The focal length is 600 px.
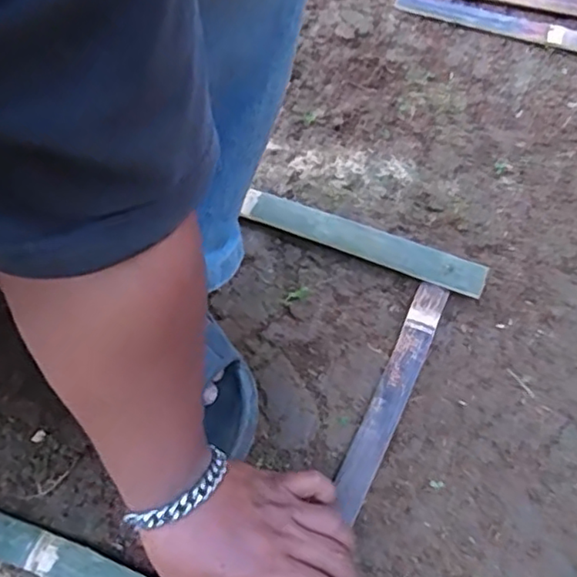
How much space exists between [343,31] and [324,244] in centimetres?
28.2

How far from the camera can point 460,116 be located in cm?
63.6

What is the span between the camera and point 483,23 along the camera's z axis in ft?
2.22

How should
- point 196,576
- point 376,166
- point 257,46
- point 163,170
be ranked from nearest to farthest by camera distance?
point 163,170
point 257,46
point 196,576
point 376,166

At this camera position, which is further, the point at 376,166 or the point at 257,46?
the point at 376,166

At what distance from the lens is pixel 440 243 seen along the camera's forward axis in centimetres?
57.0

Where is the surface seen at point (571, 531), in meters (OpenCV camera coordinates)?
(0.229, 0.195, 0.449)

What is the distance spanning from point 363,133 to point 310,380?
0.28 m

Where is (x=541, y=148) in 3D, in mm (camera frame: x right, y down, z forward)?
(270, -149, 605)

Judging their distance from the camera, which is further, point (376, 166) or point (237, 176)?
point (376, 166)

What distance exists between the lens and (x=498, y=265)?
55.7 cm

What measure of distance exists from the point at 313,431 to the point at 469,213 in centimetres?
26.3

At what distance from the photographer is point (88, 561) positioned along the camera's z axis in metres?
0.48

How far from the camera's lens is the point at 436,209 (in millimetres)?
591

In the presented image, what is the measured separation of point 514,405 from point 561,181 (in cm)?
24.5

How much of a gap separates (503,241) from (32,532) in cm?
46.6

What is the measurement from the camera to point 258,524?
0.40 metres

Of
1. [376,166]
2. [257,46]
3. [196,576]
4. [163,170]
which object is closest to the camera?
[163,170]

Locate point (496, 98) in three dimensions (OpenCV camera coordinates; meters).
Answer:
(0.234, -0.211, 0.642)

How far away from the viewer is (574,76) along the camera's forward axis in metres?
0.64

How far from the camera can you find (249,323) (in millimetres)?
557

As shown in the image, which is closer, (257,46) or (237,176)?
(257,46)

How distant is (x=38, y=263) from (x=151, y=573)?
327 mm
